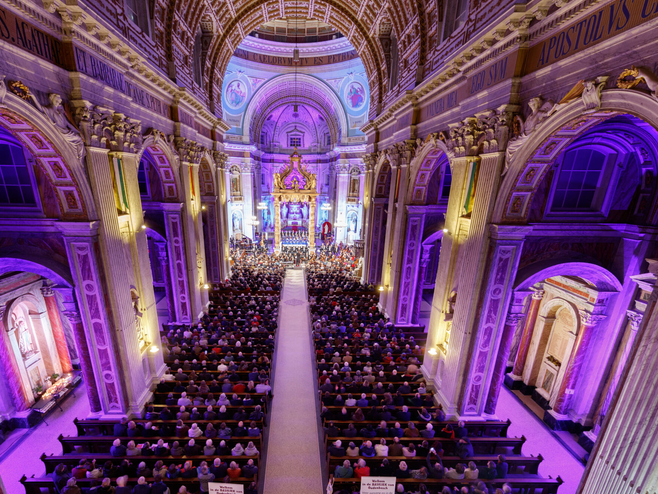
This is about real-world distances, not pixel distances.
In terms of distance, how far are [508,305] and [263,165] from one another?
30969 mm

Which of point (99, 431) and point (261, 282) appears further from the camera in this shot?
point (261, 282)

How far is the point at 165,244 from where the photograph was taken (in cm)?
1450

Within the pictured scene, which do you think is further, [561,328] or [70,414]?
[561,328]

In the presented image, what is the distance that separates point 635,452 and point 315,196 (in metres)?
26.6

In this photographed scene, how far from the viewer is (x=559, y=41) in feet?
23.3

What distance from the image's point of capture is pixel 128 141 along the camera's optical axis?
346 inches

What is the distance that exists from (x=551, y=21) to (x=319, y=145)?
31220 millimetres

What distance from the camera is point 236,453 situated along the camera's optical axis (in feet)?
24.7

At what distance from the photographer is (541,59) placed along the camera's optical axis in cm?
759

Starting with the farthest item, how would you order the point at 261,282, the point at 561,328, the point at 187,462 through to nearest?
the point at 261,282 > the point at 561,328 > the point at 187,462

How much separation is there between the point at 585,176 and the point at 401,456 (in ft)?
27.7

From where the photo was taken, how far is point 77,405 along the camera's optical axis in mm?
10112

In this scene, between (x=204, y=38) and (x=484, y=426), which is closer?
(x=484, y=426)

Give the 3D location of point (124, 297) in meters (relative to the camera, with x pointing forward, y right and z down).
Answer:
(8.52, -5.44, 1.35)

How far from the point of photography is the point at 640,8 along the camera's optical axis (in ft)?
18.3

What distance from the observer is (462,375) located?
979 centimetres

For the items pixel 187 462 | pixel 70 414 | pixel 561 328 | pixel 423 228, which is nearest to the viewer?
pixel 187 462

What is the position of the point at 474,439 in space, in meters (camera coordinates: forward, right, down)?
(8.82, 3.46, 4.75)

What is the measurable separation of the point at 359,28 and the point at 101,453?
19970mm

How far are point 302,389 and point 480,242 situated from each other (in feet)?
23.1

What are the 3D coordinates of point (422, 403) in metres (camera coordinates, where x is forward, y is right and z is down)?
(10.12, 2.54, 4.48)

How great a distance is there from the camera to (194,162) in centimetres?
1474
